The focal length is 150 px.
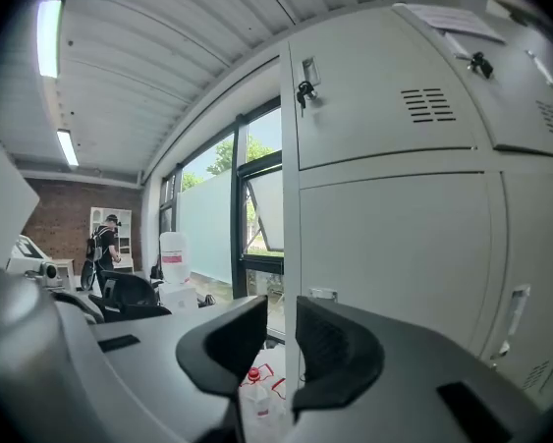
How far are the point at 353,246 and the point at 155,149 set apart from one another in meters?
3.53

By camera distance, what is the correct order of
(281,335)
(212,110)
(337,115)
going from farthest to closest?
(212,110) → (281,335) → (337,115)

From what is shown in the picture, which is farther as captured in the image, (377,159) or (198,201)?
(198,201)

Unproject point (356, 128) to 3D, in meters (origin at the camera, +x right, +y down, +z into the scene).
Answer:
(0.111, -0.133, 0.175)

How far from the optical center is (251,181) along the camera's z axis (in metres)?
1.43

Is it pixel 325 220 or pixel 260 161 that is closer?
pixel 325 220

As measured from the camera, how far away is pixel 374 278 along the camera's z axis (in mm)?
155

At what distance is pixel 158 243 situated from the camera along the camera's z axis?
9.051ft

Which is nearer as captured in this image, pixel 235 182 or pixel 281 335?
pixel 281 335

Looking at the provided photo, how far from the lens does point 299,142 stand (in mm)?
226

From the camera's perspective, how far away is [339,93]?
7.33 inches

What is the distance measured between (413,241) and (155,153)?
3.48 meters

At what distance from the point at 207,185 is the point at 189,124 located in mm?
857

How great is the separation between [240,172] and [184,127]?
1.22 meters

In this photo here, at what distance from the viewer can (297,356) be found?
20.5cm

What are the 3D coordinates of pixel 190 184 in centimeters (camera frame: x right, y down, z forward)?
(-139.2, -60.4, 219.3)

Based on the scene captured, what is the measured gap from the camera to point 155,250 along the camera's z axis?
269.4 cm

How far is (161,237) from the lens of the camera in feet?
3.81

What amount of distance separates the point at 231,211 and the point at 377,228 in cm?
131.8

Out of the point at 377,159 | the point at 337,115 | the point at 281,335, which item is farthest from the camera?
the point at 281,335

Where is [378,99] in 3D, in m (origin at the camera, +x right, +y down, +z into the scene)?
(0.145, -0.179, 0.152)

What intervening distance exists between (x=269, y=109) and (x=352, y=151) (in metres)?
1.55

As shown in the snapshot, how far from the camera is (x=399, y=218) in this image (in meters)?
0.14
